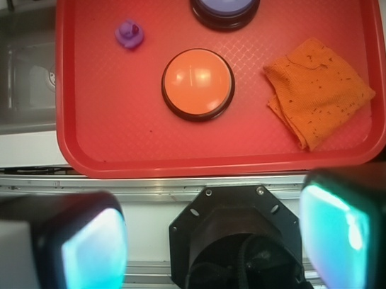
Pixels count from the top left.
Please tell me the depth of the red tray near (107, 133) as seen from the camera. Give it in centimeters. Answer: about 28.4 cm
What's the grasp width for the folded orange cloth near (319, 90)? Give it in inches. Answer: about 4.1 in
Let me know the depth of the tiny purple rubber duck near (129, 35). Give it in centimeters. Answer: about 27.1 cm
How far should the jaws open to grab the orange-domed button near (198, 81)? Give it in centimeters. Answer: about 8.1 cm
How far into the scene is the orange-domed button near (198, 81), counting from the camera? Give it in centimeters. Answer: about 26.0 cm
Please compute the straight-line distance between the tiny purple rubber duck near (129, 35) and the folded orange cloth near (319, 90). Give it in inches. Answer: about 9.1 in
